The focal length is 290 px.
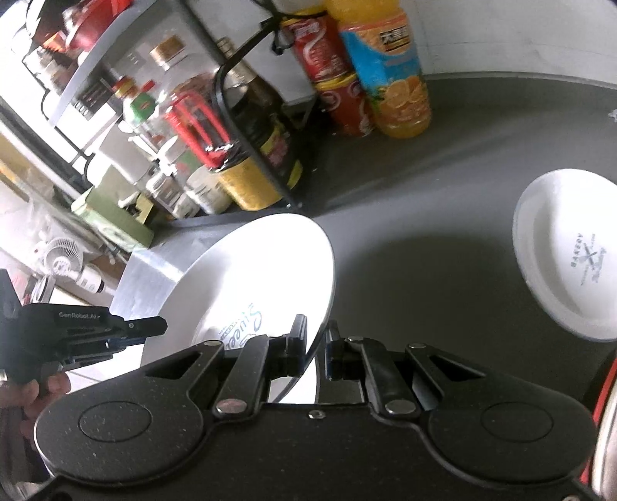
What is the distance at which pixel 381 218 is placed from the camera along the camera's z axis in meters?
0.30

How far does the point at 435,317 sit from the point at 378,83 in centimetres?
25.3

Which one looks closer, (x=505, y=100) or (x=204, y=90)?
(x=204, y=90)

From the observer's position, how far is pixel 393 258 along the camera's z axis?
27.4 centimetres

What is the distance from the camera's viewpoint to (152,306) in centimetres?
39.6

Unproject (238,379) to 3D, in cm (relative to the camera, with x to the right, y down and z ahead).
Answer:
(-2.0, 3.2, 6.6)

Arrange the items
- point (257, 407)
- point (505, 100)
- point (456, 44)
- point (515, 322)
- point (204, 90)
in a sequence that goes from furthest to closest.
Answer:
point (505, 100) > point (456, 44) > point (204, 90) > point (515, 322) > point (257, 407)

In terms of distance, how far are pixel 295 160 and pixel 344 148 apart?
0.277ft

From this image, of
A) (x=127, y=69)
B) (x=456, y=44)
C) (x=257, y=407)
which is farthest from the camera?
(x=127, y=69)

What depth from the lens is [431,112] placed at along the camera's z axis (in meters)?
0.35

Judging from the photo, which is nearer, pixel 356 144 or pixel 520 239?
pixel 520 239

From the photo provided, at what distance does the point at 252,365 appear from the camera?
7.5 cm

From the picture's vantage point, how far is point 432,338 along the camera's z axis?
222 millimetres

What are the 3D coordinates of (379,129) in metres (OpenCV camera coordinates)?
(0.088, -0.176, 0.373)

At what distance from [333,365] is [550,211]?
259mm

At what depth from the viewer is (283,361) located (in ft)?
0.31

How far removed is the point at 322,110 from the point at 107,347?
1.295 ft

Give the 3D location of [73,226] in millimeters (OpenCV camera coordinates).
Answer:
(-1143, -126, 985)

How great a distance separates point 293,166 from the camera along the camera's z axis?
0.33m

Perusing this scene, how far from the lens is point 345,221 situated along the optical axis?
0.32 metres

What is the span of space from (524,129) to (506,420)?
0.38m

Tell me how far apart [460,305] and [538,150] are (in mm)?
223

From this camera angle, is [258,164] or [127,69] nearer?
[258,164]
